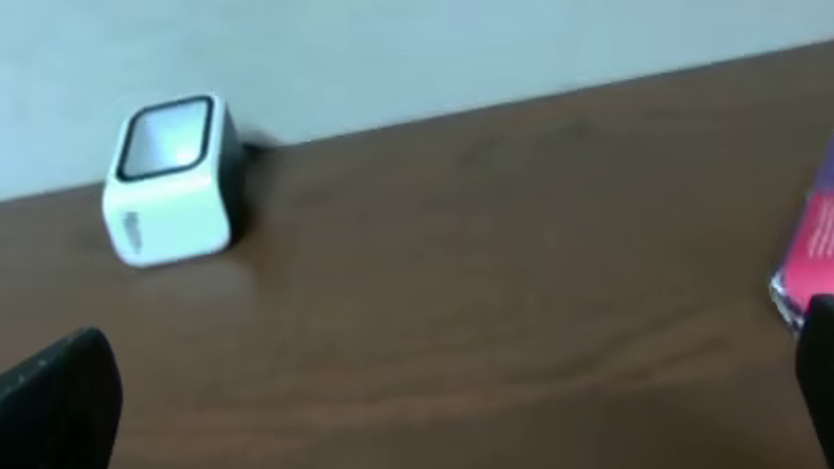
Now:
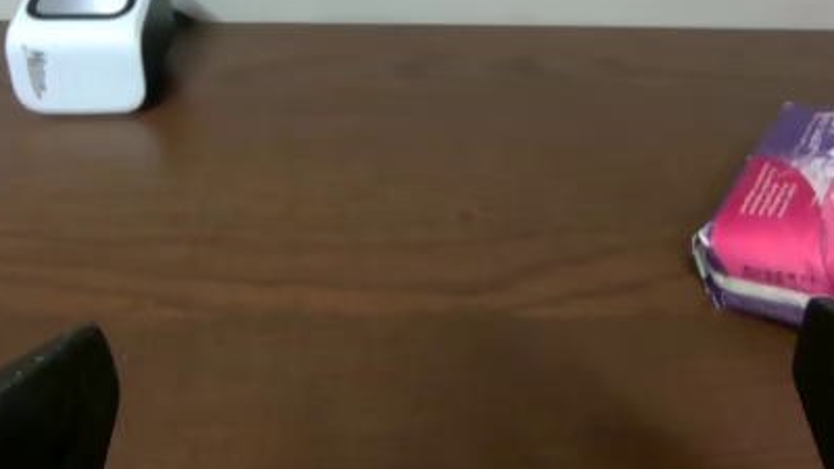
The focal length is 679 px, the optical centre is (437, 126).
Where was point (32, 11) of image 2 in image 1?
[120, 176]
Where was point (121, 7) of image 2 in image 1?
[197, 156]
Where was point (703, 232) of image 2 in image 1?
[776, 280]
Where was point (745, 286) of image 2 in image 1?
hidden
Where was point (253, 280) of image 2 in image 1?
[355, 397]
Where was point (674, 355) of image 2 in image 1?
[773, 410]
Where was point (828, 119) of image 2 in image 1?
out of view
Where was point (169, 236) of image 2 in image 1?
[273, 366]
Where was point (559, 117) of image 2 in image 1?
[619, 179]
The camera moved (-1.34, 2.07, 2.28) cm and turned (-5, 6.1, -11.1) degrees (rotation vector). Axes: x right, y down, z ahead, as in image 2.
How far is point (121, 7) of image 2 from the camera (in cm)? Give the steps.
In image 1: (197, 156)
Lens distortion: small
Without the rotation = (197, 156) rotated by (5, -6.1, 11.1) degrees = (116, 41)
Shift in y = 41 − 7 = 34 px
Pixels from centre = 41 − 126 = -85 px
Depth = (focal length × move down − pixels from centre × move ahead) / shift = (679 × 2.07 − (-85) × 2.28) / 34 = (1405.53 − (-193.8)) / 34 = 1599.33 / 34 = 47.0 cm
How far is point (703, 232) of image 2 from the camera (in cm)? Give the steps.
In image 1: (776, 280)
Lens distortion: small
Without the rotation = (776, 280) rotated by (5, -6.1, 11.1) degrees = (657, 265)
Shift in x = 657 − 703 = -46 px
Pixels from centre = 657 − 437 = 220 px
Depth = (focal length × move right − pixels from centre × move ahead) / shift = (679 × (-1.34) − 220 × 2.28) / (-46) = (-909.86 − 501.6) / (-46) = -1411.46 / (-46) = 30.7 cm
